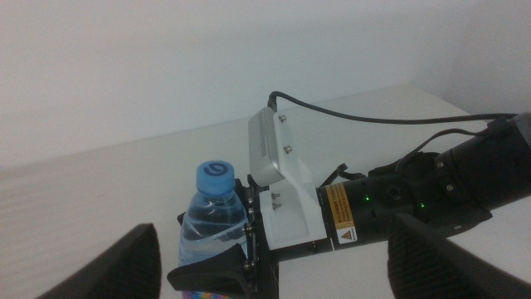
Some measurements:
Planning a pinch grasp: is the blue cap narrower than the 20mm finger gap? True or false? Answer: False.
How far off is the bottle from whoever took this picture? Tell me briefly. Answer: Looking through the camera, the bottle is about 314mm away.
